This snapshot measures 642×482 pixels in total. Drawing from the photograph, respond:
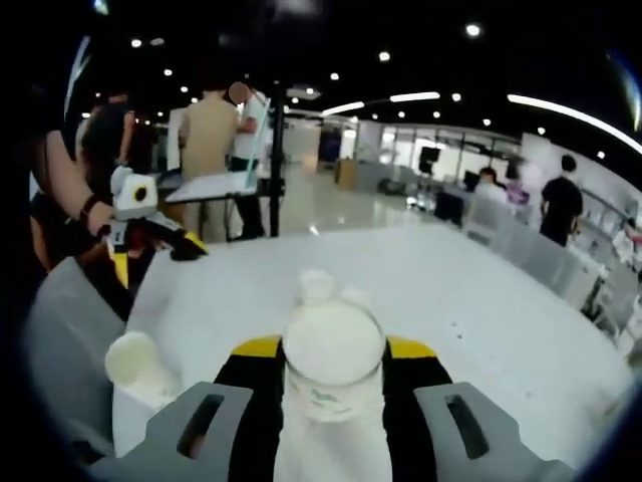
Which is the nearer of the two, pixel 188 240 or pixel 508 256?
pixel 188 240

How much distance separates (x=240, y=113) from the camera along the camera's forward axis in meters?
1.307

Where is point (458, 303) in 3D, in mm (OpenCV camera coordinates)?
(296, 140, 423)

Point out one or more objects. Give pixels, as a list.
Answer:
- lone cup (140, 367)

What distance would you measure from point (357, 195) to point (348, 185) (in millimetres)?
442

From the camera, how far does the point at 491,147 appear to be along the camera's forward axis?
3.730 metres

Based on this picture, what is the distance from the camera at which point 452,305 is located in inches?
16.42

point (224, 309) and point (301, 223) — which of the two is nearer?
point (224, 309)

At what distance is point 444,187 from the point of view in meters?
4.177

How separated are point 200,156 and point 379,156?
4.905m

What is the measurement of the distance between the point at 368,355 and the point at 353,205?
13.886ft

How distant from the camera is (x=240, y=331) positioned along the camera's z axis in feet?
0.987

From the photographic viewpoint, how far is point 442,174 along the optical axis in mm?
4784

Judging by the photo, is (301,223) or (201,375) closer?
(201,375)

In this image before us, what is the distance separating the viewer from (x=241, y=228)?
2158 millimetres

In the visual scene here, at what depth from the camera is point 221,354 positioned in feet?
0.826

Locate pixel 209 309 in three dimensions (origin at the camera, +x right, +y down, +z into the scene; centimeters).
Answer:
(-22.5, 12.0, 32.8)

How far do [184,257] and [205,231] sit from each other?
133.0 cm
